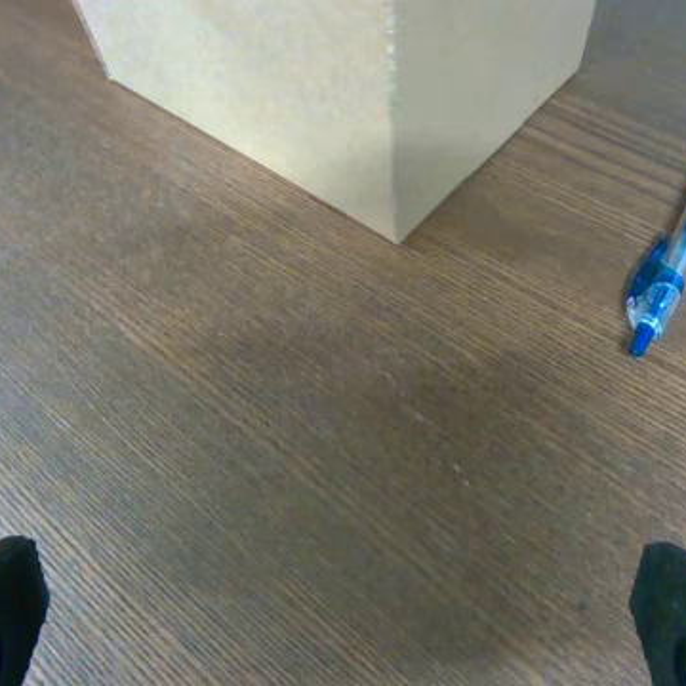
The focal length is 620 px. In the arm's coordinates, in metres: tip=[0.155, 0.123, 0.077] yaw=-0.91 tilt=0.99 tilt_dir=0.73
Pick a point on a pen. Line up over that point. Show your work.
Pen: pixel (658, 284)
Spot straight below the gripper: (373, 638)
Error right in the picture ≈ 0.101 m
Error up in the picture ≈ 0.110 m
Picture right, in the arm's axes = (cos(yaw), sin(yaw)) = (cos(-0.91), sin(-0.91)) = (0.614, -0.790)
Picture up, in the arm's axes = (-sin(yaw), cos(yaw)) = (0.790, 0.614)
Move = error right × picture right + error up × picture up = 0.101 × (0.614, -0.790) + 0.110 × (0.790, 0.614) = (0.149, -0.012) m
Goal = tip + move = (0.155, 0.123) + (0.149, -0.012) = (0.304, 0.111) m
Distance to move = √(0.149² + (-0.012)²) = 0.149 m
Lined up to begin with (within 0.02 m)? 0.149 ≥ 0.02, so no
